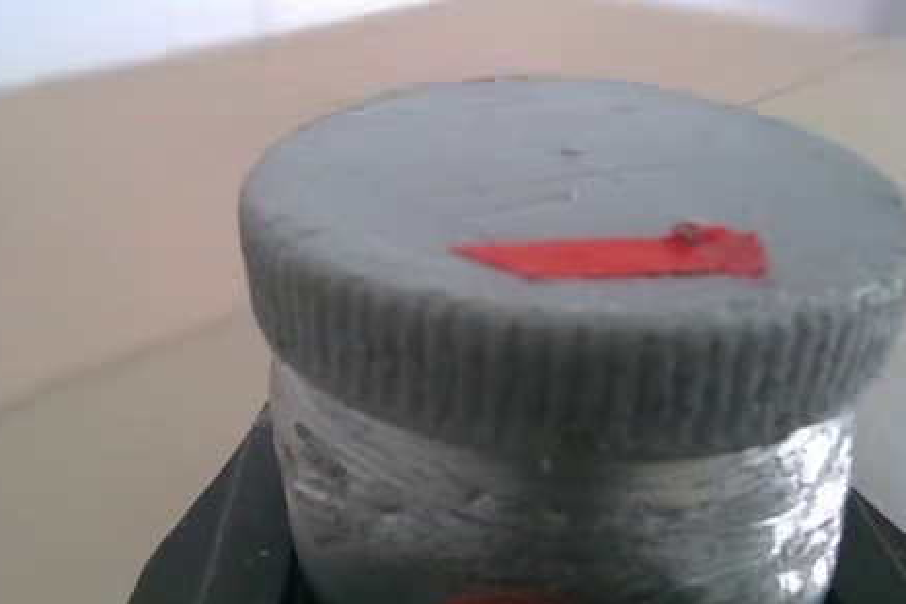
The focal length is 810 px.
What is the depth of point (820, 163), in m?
0.07
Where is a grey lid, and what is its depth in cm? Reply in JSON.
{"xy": [459, 350], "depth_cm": 5.1}
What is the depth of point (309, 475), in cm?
5.9
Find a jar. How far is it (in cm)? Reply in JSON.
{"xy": [578, 459], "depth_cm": 5.2}
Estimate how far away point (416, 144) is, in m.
0.07
